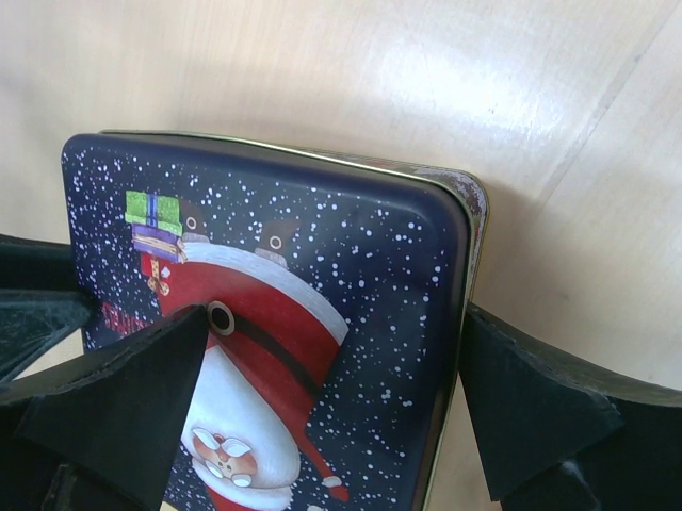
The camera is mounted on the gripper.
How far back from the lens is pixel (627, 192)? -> approximately 12.7 cm
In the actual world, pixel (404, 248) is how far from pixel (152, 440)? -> approximately 8.1 cm
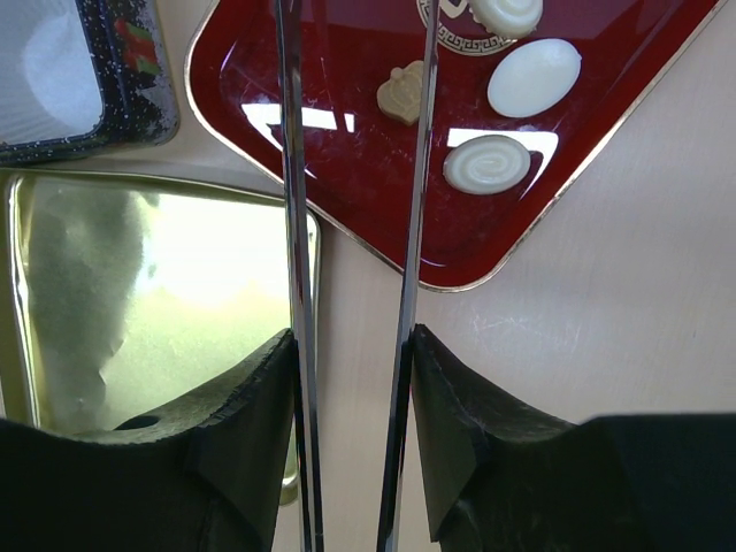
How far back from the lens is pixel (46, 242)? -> approximately 23.9 cm
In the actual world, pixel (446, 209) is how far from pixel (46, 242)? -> approximately 21.0 cm
